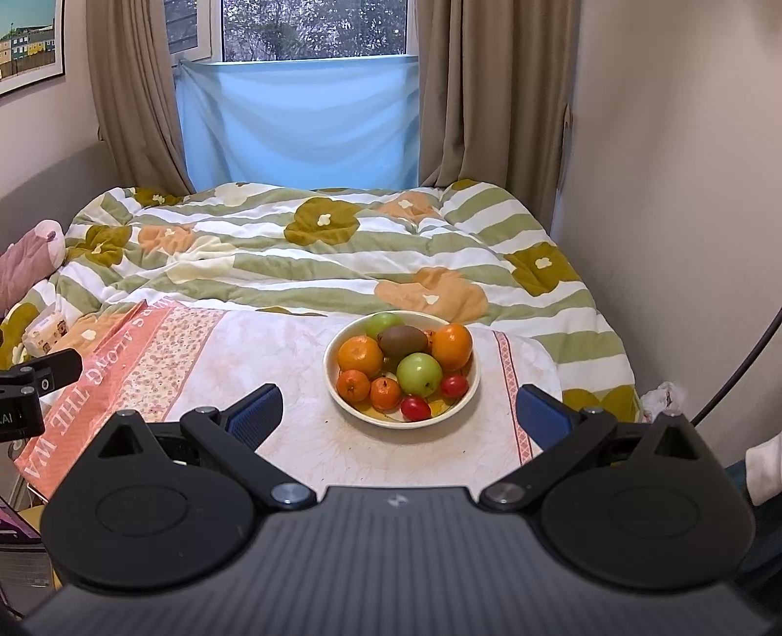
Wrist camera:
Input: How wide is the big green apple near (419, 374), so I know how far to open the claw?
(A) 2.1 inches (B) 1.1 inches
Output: (A)
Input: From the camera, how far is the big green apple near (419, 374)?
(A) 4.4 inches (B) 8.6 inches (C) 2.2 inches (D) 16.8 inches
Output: (D)
